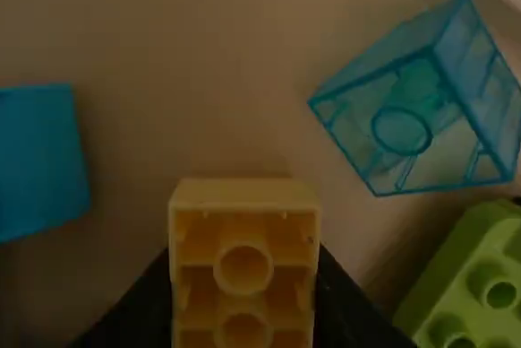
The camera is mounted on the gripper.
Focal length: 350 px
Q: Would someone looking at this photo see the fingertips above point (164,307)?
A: Yes.
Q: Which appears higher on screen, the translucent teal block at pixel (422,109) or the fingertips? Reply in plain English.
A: In the photo, the translucent teal block at pixel (422,109) appears higher than the fingertips.
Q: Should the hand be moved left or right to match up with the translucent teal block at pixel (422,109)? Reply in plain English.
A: To grasp the translucent teal block at pixel (422,109), the jaws have to slide right.
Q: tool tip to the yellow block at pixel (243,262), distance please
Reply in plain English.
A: The distance from the fingertips to the yellow block at pixel (243,262) is 2.0 centimeters.
